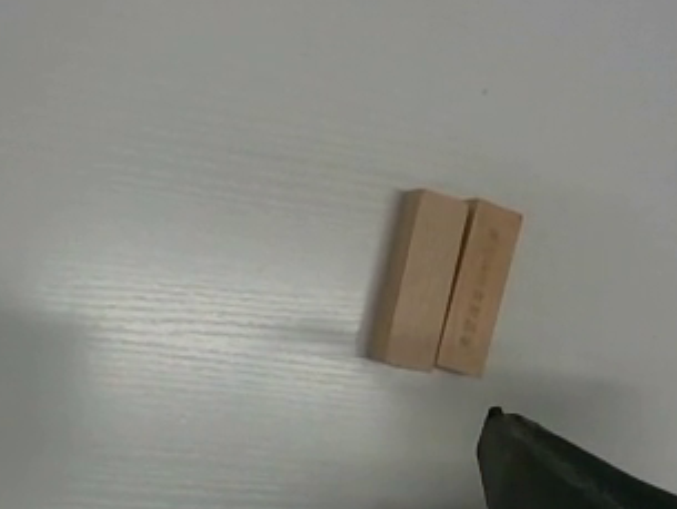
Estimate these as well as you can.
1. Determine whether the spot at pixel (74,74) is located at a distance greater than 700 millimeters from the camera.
No
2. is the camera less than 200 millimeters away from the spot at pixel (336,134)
No
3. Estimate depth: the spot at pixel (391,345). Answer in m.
~0.367 meters
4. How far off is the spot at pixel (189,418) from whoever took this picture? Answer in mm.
~339 millimeters
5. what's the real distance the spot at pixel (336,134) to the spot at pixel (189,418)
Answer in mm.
~133 millimeters
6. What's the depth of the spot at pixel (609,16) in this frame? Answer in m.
~0.437 meters
